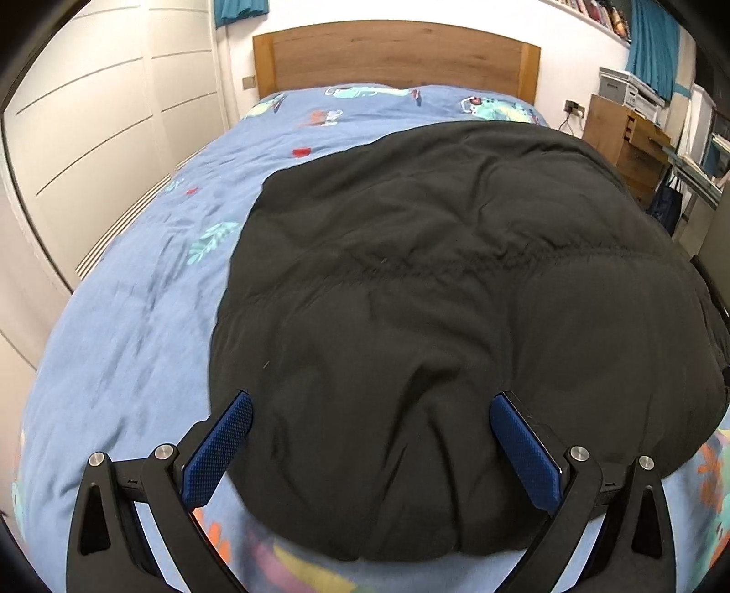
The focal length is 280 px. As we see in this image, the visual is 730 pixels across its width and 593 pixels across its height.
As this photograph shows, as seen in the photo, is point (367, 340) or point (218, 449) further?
point (367, 340)

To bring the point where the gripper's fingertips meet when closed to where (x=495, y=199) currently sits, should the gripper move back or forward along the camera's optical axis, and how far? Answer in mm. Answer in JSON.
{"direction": "forward", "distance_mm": 22}

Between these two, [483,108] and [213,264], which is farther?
[483,108]

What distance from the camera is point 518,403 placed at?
9.1cm

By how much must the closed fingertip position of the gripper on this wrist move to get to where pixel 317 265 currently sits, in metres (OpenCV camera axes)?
(-0.029, -0.060, 0.024)

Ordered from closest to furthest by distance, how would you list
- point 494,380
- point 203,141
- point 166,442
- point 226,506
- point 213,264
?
point 494,380, point 226,506, point 166,442, point 213,264, point 203,141

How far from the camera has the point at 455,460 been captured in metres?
0.095

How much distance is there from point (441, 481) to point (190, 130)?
1.593m

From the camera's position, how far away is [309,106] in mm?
822

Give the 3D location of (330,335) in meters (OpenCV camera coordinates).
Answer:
(-0.018, 0.012, 0.129)

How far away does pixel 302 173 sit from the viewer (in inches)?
8.49

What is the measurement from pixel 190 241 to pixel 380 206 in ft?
1.031

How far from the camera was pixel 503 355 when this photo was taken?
0.117 m

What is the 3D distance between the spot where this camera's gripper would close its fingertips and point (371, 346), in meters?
0.020

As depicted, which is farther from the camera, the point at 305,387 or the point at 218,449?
the point at 305,387

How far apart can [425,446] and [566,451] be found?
0.057 m

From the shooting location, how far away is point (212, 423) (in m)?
0.081

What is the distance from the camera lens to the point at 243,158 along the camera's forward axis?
561mm

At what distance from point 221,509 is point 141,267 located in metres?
0.313

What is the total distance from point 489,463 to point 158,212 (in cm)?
63.3

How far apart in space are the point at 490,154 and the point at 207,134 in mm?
1613

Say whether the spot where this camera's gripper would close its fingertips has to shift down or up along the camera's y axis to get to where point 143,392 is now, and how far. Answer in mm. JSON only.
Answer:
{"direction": "down", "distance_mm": 45}

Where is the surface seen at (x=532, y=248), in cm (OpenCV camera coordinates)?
(8.6, -3.2, 12.8)

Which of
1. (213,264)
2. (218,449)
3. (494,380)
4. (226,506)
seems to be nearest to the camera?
(218,449)

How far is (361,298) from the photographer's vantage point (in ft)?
0.458

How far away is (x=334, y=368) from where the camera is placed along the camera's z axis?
121 millimetres

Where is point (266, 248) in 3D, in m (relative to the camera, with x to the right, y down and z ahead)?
(-0.072, -0.043, 0.184)
